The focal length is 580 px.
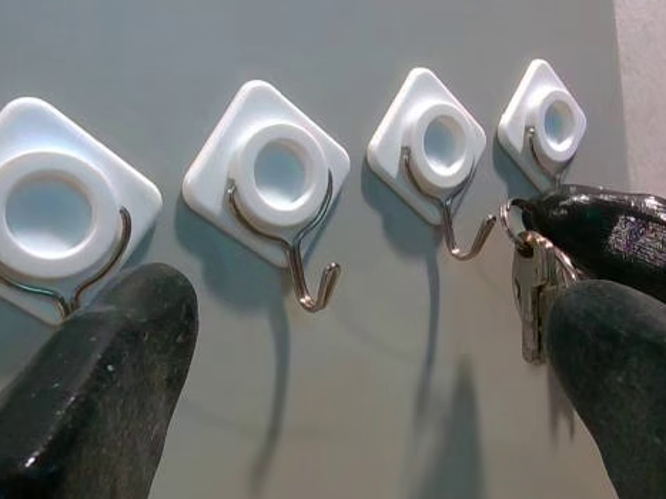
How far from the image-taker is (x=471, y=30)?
0.21 m

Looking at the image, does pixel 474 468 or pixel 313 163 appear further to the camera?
pixel 474 468

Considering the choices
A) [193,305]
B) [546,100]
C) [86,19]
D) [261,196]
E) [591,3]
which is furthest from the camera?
[591,3]

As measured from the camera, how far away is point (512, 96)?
22.0cm

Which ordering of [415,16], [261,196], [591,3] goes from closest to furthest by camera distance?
[261,196]
[415,16]
[591,3]

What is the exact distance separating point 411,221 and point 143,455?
13.3cm

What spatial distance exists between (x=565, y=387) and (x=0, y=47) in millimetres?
133

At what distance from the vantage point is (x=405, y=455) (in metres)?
0.20

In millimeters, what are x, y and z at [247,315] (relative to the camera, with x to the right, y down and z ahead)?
(-24, 18, 163)

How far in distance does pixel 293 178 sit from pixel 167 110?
39 mm

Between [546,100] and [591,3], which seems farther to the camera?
[591,3]

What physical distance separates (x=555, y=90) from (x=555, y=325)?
15.5 centimetres

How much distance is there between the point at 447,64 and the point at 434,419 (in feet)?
0.41

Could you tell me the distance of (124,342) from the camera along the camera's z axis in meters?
0.07

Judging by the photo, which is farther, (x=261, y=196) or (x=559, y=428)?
(x=559, y=428)

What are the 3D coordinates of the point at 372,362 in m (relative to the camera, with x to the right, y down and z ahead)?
(0.013, 0.036, 0.188)

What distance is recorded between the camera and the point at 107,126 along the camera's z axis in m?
0.14

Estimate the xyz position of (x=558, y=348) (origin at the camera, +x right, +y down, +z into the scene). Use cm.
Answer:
(3.8, 1.7, 9.8)

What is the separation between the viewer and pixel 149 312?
82 millimetres

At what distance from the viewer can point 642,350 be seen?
0.08 metres

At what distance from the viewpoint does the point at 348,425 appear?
0.602 ft

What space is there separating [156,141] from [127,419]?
0.295 feet

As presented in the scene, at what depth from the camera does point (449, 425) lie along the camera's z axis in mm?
208
